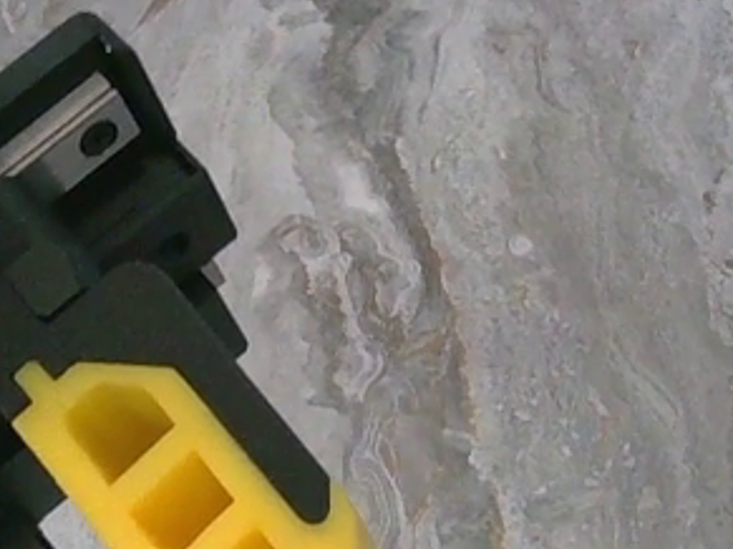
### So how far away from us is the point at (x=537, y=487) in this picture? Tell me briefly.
About 38 centimetres from the camera.

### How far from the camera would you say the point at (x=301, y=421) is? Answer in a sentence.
Its depth is about 40 centimetres.

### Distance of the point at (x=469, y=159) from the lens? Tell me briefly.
Depth: 47 centimetres.

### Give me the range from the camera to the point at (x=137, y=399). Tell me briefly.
Roughly 13 centimetres.

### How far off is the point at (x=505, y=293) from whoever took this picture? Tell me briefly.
About 43 centimetres.

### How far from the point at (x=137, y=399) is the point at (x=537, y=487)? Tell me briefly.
approx 28 centimetres

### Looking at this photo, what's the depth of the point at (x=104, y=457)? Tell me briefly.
Estimated at 13 centimetres.

